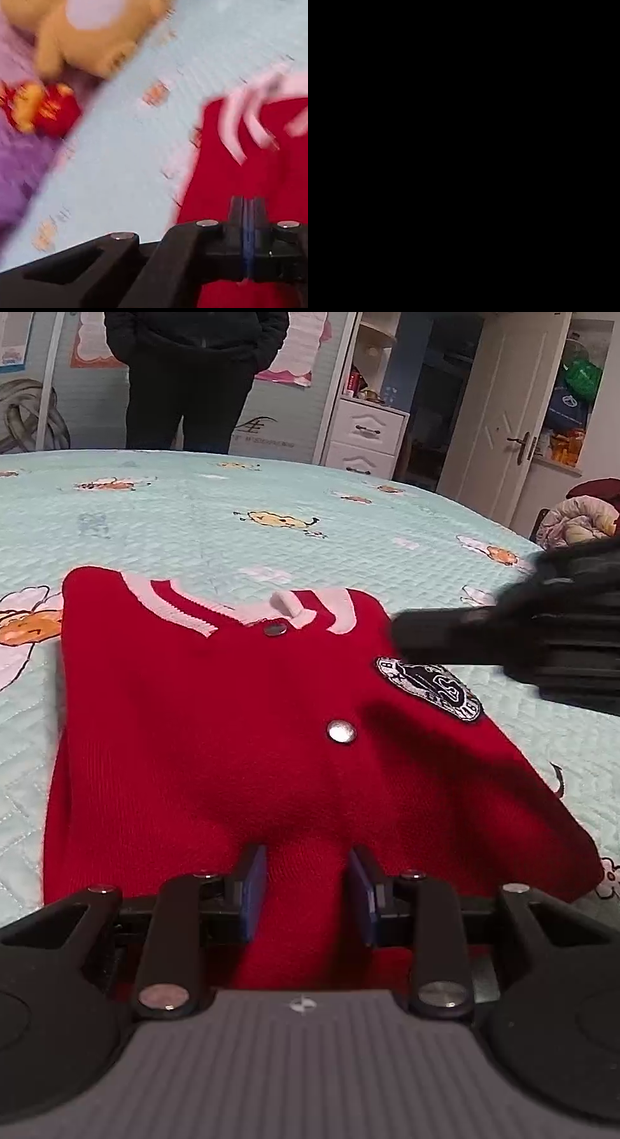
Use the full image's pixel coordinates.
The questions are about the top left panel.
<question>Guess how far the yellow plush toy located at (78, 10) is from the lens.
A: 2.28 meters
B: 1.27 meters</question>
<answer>B: 1.27 meters</answer>
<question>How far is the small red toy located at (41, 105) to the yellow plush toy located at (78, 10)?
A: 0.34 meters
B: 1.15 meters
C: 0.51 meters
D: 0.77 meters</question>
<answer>A: 0.34 meters</answer>
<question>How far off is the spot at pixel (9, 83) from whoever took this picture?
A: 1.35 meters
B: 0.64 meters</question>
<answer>A: 1.35 meters</answer>
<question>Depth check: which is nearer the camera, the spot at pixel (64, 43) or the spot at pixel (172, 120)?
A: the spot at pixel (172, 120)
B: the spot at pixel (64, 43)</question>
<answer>A: the spot at pixel (172, 120)</answer>
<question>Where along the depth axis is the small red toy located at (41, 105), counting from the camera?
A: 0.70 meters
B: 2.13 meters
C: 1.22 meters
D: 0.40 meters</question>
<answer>C: 1.22 meters</answer>
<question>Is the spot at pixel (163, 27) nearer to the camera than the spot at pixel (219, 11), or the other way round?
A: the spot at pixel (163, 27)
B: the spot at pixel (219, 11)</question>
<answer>B: the spot at pixel (219, 11)</answer>
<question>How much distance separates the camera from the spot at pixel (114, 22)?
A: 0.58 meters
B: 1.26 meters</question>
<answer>B: 1.26 meters</answer>
